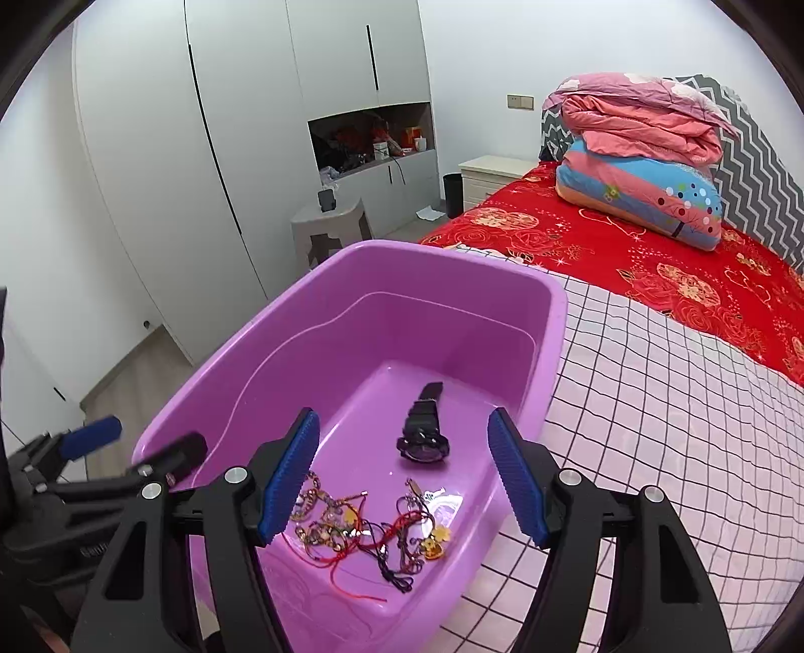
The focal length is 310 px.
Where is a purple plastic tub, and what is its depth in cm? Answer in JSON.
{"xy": [452, 265], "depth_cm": 31.1}
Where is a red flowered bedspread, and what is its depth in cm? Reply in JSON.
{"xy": [627, 250], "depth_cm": 65.4}
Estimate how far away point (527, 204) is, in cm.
90.1
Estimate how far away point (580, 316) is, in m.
0.485
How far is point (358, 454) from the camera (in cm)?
35.5
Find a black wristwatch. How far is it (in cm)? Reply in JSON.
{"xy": [423, 437], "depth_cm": 29.7}
